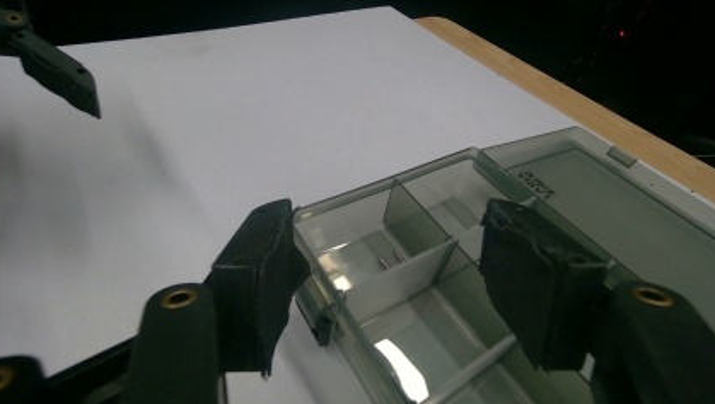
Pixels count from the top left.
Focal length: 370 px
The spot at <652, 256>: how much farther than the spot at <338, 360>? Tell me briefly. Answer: 6.6 cm farther.
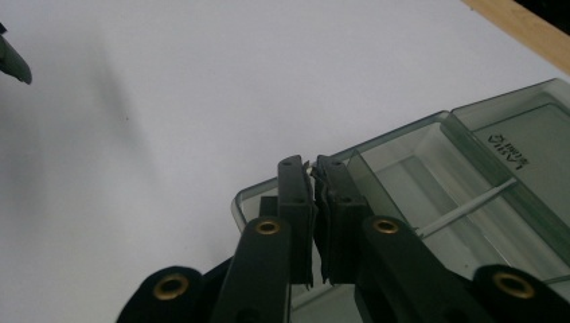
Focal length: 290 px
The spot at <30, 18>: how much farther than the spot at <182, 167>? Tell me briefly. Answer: 6.3 cm farther.
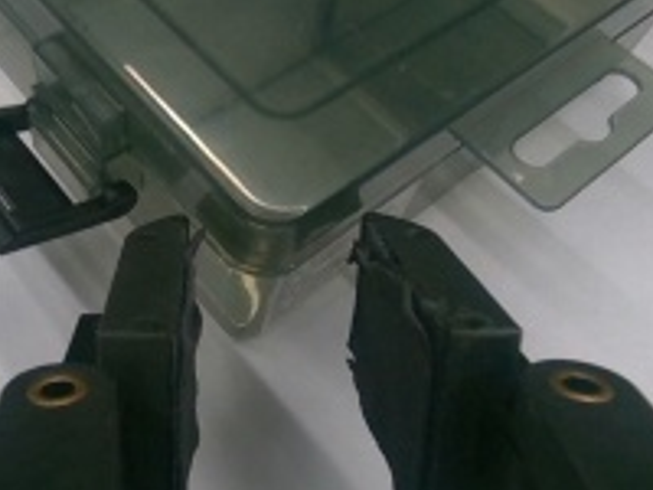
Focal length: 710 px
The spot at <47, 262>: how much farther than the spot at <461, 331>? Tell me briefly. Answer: 5.9 cm farther.
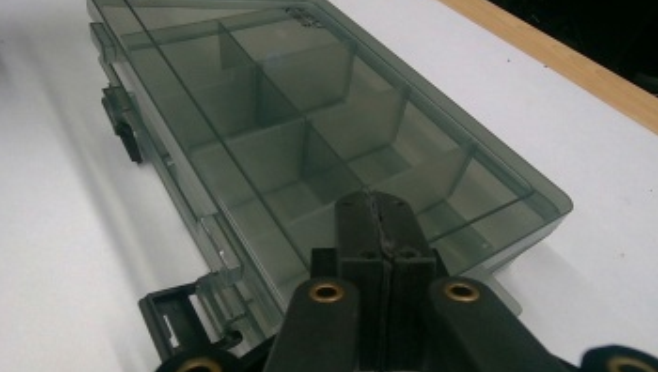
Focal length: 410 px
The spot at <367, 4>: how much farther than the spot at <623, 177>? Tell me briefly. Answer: 11.8 cm farther.
